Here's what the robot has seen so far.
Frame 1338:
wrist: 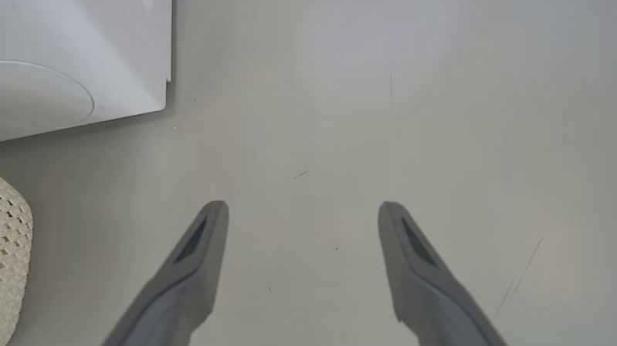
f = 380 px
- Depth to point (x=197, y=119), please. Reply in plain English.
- The depth of point (x=197, y=119) is 15.3 inches.
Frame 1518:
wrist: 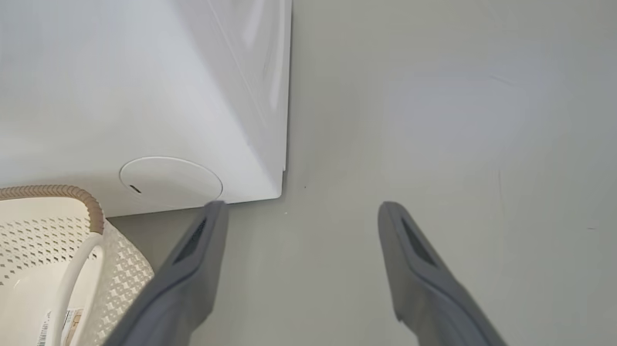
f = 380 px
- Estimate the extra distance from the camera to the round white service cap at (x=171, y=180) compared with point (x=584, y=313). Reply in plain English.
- Subtracting the depth of point (x=584, y=313) from that of the round white service cap at (x=171, y=180) gives 2.5 inches.
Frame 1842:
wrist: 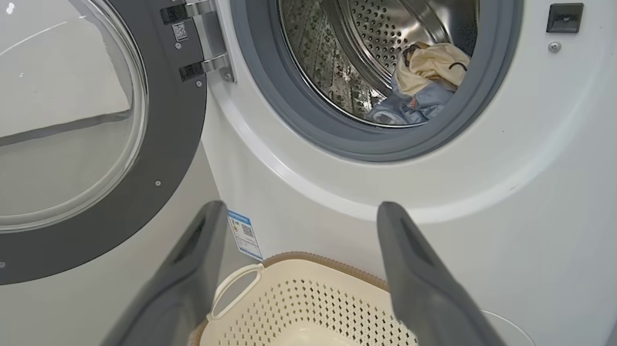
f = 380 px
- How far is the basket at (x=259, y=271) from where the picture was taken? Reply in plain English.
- Looking through the camera, the basket at (x=259, y=271) is about 21.7 inches away.
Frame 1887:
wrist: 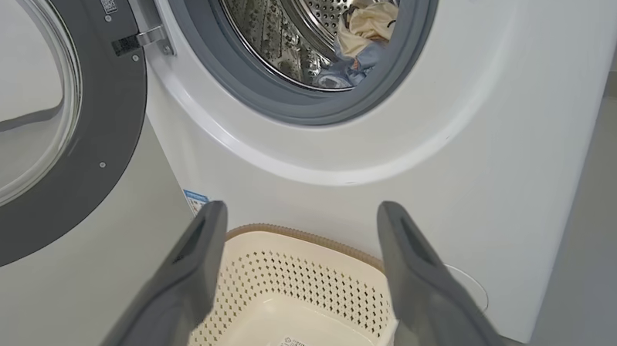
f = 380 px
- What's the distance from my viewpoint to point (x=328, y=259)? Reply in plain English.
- In camera coordinates, point (x=328, y=259) has a depth of 20.6 inches.
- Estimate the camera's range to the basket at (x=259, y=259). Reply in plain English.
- The basket at (x=259, y=259) lies at roughly 23.1 inches from the camera.
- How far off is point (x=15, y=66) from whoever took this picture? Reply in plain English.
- The picture puts point (x=15, y=66) at a depth of 14.6 inches.
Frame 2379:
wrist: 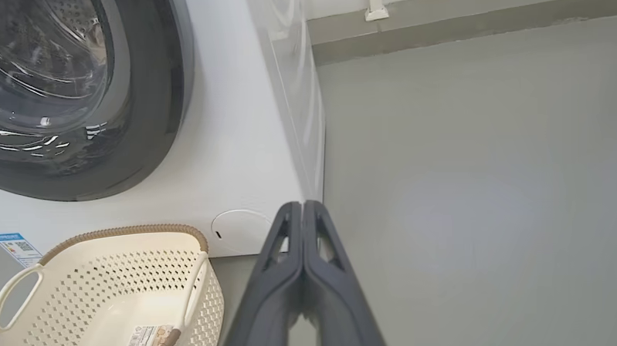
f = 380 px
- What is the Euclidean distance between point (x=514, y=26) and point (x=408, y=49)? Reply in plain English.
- The direct distance between point (x=514, y=26) and point (x=408, y=49) works out to 11.7 inches.
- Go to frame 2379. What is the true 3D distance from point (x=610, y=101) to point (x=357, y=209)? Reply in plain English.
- The segment joining point (x=610, y=101) and point (x=357, y=209) has a length of 22.0 inches.
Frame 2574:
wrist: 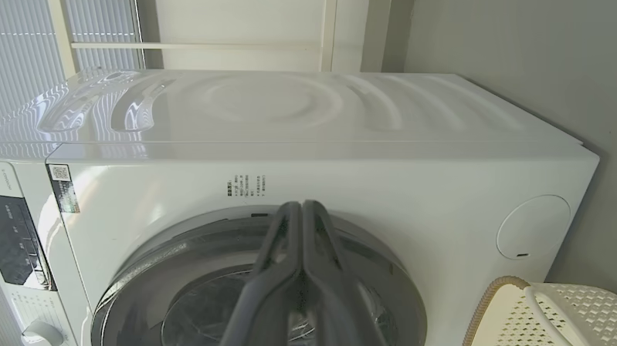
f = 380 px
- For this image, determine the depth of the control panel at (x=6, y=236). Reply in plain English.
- The estimated depth of the control panel at (x=6, y=236) from the camera is 16.8 inches.
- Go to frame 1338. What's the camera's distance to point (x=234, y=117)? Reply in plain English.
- The distance from the camera to point (x=234, y=117) is 15.2 inches.
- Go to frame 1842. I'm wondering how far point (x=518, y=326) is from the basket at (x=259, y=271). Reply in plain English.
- Going straight from the basket at (x=259, y=271) to point (x=518, y=326) covers 12.7 inches.
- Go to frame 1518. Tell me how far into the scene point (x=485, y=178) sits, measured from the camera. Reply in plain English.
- The z-distance from the camera to point (x=485, y=178) is 15.9 inches.
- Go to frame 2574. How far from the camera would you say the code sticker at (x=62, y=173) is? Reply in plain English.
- The code sticker at (x=62, y=173) sits 15.4 inches from the camera.
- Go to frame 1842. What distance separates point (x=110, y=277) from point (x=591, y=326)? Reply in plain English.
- Point (x=110, y=277) and point (x=591, y=326) sit about 30.8 inches from each other.
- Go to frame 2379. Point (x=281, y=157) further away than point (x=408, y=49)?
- no
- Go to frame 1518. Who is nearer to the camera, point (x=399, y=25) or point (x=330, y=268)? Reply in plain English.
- When point (x=399, y=25) and point (x=330, y=268) are compared by distance to the camera, the closer is point (x=330, y=268).
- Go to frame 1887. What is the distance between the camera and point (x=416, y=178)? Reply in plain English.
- From where the picture was taken, point (x=416, y=178) is about 15.9 inches away.
